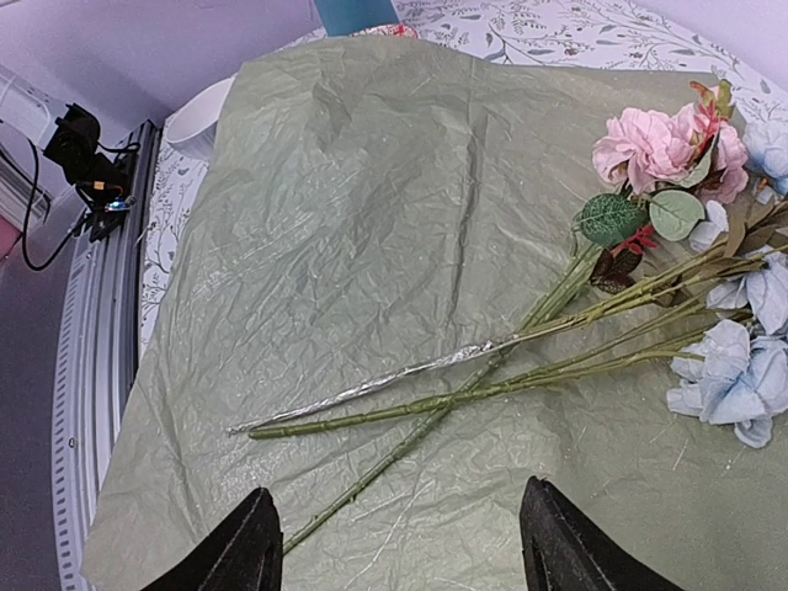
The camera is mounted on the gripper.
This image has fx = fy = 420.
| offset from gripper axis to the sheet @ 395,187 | left by 0.1 cm, then up by 2.7 cm |
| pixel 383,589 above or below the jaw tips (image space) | below |
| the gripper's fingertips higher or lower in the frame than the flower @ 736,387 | lower |
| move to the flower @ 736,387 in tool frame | right by 16.8 cm, then down by 2.2 cm, then forward by 6.0 cm |
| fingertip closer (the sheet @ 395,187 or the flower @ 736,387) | the flower |
